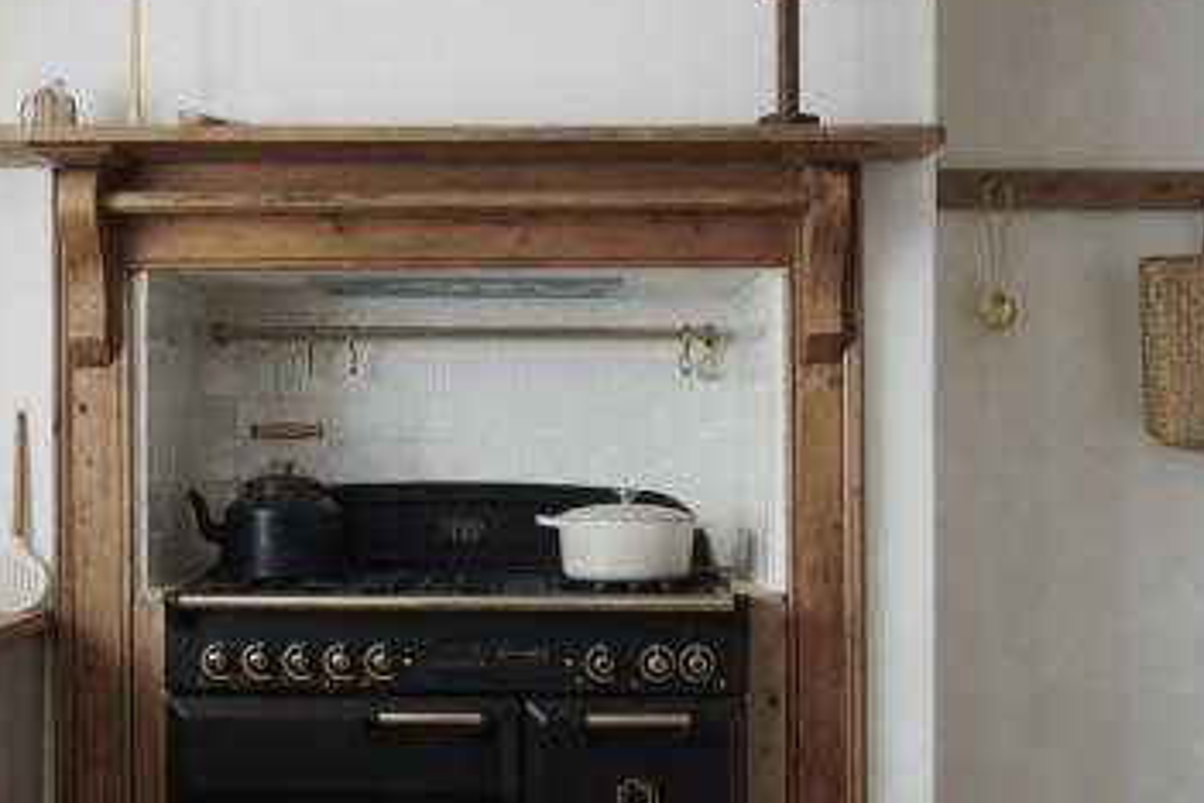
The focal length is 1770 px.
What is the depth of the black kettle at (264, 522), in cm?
302.0
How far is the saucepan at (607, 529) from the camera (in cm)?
297.9
